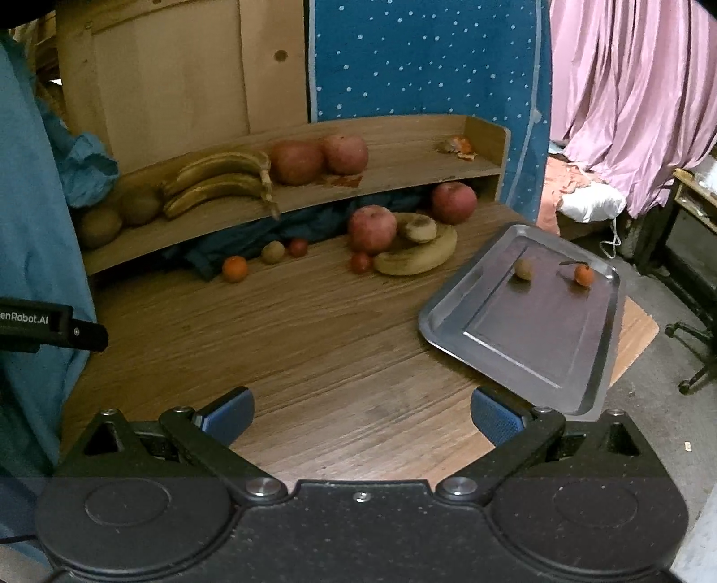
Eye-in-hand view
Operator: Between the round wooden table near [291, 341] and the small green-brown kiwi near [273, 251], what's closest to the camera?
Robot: round wooden table
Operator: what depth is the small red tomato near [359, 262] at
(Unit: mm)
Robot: 387
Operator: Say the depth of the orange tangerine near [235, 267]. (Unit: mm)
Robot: 373
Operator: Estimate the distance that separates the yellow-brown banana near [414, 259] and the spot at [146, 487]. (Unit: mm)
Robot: 353
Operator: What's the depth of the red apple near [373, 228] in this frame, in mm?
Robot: 388
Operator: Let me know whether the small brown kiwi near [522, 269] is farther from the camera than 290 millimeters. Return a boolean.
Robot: true
